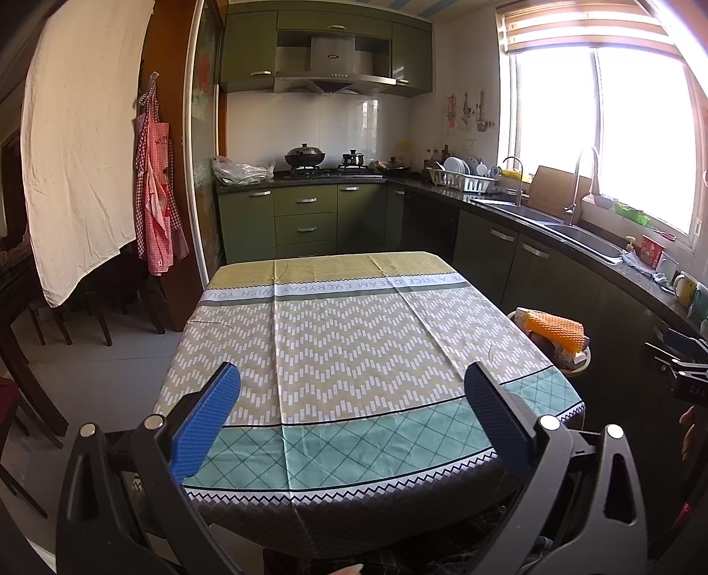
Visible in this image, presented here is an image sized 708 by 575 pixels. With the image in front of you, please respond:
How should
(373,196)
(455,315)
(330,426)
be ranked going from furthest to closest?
(373,196), (455,315), (330,426)

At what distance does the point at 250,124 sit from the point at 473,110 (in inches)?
72.15

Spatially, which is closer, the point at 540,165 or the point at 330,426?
the point at 330,426

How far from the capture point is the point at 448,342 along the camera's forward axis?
407 mm

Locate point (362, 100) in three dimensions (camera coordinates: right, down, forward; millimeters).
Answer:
(102, -1767, 2088)

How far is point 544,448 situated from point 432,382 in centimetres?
29.8

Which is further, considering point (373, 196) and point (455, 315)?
point (373, 196)

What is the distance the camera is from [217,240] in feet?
5.77

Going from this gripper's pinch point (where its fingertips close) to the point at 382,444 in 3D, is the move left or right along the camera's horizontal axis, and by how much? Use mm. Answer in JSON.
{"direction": "right", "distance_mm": 33}

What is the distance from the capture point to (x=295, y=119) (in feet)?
6.64

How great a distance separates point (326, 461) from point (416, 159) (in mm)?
2575

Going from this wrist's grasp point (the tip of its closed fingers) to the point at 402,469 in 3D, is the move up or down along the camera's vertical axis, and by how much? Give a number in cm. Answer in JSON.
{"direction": "down", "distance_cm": 14.6}

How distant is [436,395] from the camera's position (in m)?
0.32

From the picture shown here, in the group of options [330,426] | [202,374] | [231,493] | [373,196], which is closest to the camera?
[231,493]

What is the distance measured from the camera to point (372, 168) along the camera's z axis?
2.25m

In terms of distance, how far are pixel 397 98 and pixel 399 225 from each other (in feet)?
4.64

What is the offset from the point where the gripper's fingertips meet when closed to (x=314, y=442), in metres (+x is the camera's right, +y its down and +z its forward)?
(-0.039, 0.129, 0.126)

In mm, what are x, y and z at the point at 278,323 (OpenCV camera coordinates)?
(-123, 57, 442)

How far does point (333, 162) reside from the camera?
229.7 centimetres

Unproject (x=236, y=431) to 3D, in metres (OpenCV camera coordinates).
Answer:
(-0.130, 0.161, 0.259)

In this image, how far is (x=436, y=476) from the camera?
0.22 metres

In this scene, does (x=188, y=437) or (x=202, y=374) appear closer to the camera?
(x=188, y=437)

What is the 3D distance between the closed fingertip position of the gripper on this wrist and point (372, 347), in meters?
0.28

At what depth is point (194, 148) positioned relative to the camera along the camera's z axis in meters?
1.17

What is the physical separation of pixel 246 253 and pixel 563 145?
7.610ft

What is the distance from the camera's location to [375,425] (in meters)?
0.28
